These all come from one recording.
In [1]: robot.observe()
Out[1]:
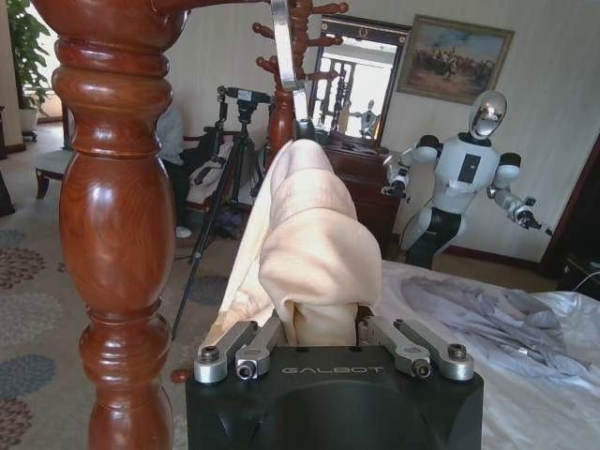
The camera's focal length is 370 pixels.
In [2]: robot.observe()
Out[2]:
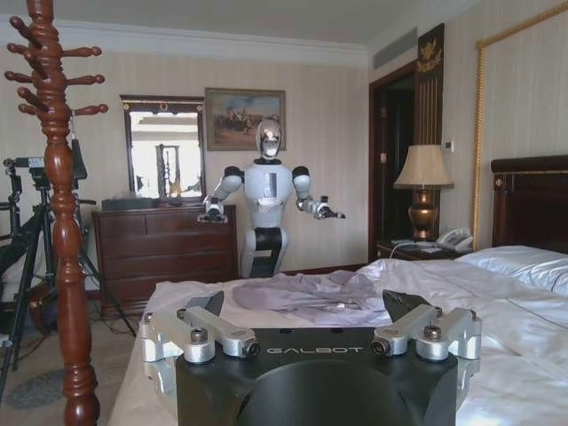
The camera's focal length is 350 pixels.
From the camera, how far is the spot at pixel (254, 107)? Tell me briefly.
It's 351 cm away.

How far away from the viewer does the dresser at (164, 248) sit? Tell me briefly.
Close to 300 cm.

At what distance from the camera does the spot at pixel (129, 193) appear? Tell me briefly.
I'd say 323 cm.

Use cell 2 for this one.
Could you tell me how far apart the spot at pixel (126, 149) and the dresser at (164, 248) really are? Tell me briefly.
Best guess: 101 cm.

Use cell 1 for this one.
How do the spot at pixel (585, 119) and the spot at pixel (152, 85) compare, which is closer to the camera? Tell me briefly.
The closer one is the spot at pixel (152, 85).

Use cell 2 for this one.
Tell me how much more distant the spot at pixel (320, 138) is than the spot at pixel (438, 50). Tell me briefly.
103 cm, approximately.

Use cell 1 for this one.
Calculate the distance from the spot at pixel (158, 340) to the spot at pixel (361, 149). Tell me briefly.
Estimated: 296 cm.

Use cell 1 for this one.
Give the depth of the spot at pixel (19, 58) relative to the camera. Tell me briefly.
Roughly 411 cm.

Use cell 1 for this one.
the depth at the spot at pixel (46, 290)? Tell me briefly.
207 cm from the camera.

